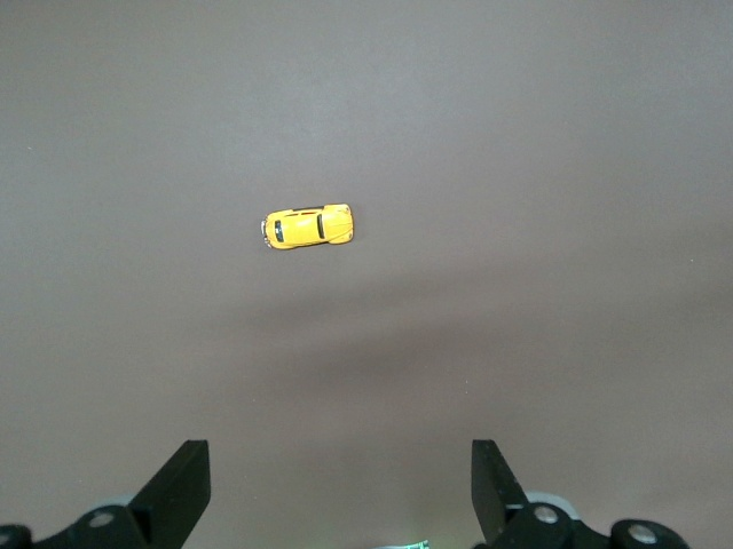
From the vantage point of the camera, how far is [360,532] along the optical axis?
65.1cm

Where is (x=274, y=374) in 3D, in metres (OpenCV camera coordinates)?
(-0.128, 0.127, 0.593)

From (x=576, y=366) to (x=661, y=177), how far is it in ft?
0.883

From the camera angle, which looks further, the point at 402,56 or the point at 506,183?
the point at 506,183

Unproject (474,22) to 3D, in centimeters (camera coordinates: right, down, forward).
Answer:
(12.2, -30.0, 51.3)

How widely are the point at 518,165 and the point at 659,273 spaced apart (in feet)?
0.806

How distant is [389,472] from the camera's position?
633 millimetres

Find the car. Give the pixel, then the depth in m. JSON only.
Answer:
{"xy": [308, 227], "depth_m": 0.529}

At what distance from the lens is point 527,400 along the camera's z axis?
0.618 m

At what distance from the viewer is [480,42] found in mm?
518

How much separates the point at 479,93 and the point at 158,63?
0.376 metres

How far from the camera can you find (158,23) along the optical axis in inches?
19.61

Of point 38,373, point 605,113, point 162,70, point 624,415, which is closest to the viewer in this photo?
point 162,70

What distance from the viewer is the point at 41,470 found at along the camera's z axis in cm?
60.8

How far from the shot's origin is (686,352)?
614 millimetres

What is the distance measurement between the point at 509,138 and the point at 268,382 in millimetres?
440

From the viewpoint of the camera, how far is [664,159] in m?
0.556

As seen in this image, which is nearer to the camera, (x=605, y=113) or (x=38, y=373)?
(x=605, y=113)
